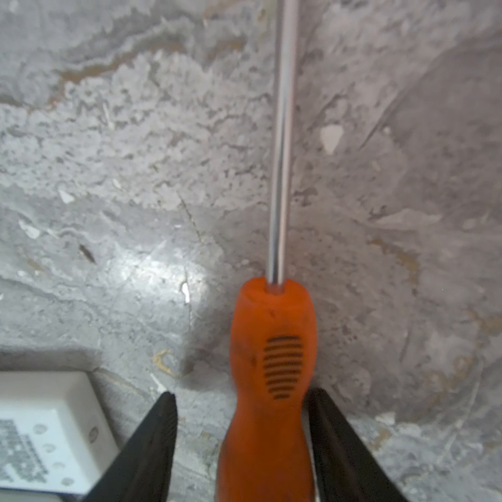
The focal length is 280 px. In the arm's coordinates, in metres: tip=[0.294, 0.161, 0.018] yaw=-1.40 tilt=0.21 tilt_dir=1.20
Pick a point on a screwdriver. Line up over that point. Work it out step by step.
Screwdriver: pixel (270, 339)
Spot straight below the gripper: (240, 406)
Gap right in the picture: about 0.010 m
Gap up in the picture: about 0.036 m
Picture right, in the arm's axes = (cos(yaw), sin(yaw)) = (cos(-1.40), sin(-1.40)) = (0.170, -0.985)
Picture up, in the arm's axes = (-sin(yaw), cos(yaw)) = (0.985, 0.170)
Move = gap right * picture right + gap up * picture up = 0.010 * (0.170, -0.985) + 0.036 * (0.985, 0.170) = (0.037, -0.004) m
New position = tip + move = (0.294, 0.161) + (0.037, -0.004) = (0.331, 0.157) m
Distance to move = sqrt(0.037^2 + (-0.004)^2) = 0.037 m
Lined up to begin with (within 0.02 m)? 0.037 >= 0.02, so no
